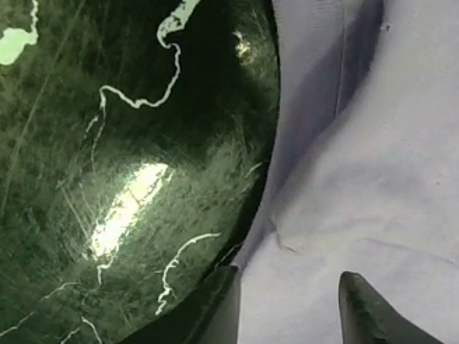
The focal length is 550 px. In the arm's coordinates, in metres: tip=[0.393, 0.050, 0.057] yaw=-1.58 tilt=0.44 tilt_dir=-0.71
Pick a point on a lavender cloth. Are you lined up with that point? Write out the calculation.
Lavender cloth: pixel (451, 167)
Where the gripper would land: (258, 215)
Error right in the image ~ 0.067 m
Error up in the image ~ 0.011 m
Image right, in the arm's axes = (cos(yaw), sin(yaw)) = (cos(-1.58), sin(-1.58)) = (-0.009, -1.000)
Image up, in the arm's axes = (-sin(yaw), cos(yaw)) = (1.000, -0.009)
Move = error right * image right + error up * image up = 0.067 * (-0.009, -1.000) + 0.011 * (1.000, -0.009) = (0.010, -0.067) m
Goal = tip + move = (0.393, 0.050) + (0.010, -0.067) = (0.403, -0.017) m
Length of the move = sqrt(0.010**2 + (-0.067)**2) = 0.068 m
Lined up (within 0.02 m)? 0.068 >= 0.02, so no
